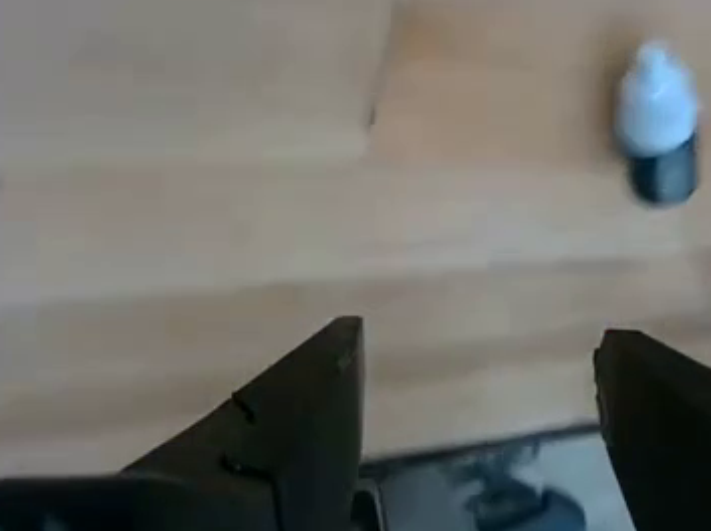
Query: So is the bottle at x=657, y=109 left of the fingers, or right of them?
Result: right
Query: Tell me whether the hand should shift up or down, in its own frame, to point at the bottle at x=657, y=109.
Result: up
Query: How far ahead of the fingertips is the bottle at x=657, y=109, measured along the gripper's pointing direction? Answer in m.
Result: 0.055
